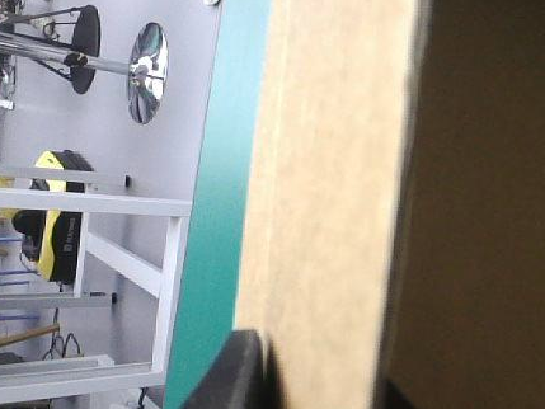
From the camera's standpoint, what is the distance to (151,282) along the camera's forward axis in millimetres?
2808

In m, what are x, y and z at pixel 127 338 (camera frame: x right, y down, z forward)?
(-0.741, 0.688, 3.243)

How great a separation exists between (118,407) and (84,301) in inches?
33.55

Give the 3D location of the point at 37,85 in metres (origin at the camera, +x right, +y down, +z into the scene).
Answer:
(-1.875, -0.950, 5.100)

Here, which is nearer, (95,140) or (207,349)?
(207,349)

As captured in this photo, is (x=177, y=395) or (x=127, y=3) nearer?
(x=177, y=395)

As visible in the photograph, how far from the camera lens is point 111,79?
3743 mm

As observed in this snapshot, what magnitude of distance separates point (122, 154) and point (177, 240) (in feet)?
3.81

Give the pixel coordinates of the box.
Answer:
(324,188)

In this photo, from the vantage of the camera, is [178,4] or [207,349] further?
[178,4]

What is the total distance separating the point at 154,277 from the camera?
2.79 meters

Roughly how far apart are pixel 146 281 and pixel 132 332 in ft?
1.53

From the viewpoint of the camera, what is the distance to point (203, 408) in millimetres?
87

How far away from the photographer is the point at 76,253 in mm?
3671

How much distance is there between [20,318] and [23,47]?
1.80 m

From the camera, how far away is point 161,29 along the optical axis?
3151 millimetres

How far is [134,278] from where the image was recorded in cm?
298.4

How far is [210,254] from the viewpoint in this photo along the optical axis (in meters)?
0.58
